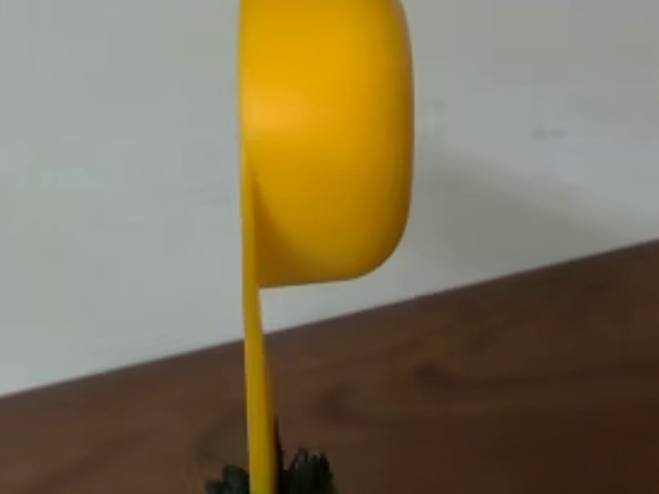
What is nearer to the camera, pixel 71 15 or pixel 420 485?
pixel 71 15

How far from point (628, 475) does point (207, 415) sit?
28.8 centimetres

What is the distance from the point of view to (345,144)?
10.9 cm

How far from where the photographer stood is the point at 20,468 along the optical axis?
0.571 meters

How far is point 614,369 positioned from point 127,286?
0.350 metres

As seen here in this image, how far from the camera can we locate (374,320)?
62.7cm

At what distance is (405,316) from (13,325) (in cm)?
30.2

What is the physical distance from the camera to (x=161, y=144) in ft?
1.641

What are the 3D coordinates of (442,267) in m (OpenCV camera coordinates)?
(0.085, 0.016, 0.618)

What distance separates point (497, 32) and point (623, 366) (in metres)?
0.247

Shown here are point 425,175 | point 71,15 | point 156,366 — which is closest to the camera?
point 71,15

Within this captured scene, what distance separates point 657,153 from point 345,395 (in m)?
0.282

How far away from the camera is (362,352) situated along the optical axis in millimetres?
604

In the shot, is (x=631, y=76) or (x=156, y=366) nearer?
(x=631, y=76)

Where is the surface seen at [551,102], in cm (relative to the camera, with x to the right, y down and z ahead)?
(14.5, -9.5, 53.9)

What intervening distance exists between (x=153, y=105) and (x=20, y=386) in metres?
0.284

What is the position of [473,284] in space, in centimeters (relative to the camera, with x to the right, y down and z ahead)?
(11.2, 3.0, 63.7)

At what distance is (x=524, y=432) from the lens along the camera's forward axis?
1.766ft

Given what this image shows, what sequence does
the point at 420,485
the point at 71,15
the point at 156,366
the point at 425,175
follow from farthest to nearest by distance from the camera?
the point at 156,366 → the point at 425,175 → the point at 420,485 → the point at 71,15

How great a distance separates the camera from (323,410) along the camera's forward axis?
0.572 m

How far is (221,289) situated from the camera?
1.939ft

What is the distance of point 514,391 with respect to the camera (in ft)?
1.847

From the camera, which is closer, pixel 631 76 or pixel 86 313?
pixel 631 76
